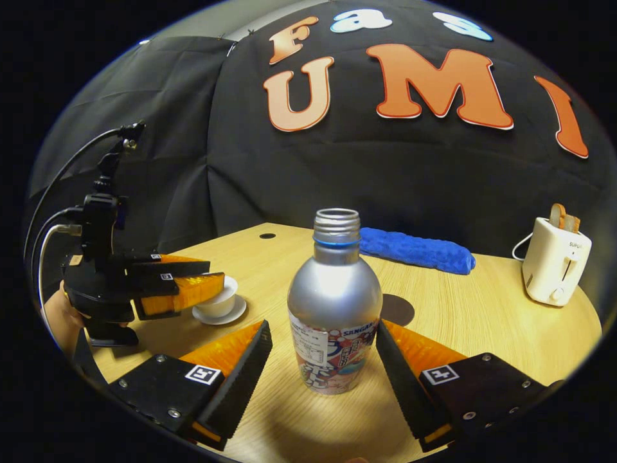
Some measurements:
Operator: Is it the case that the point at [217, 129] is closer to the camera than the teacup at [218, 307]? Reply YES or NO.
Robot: NO
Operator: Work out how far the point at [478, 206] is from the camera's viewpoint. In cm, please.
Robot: 40.9cm
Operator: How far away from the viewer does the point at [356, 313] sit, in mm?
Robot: 101mm
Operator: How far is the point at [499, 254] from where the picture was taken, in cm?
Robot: 40.2cm
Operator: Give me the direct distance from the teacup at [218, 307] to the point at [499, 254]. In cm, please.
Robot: 65.9cm
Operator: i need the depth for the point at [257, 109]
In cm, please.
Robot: 61.2cm
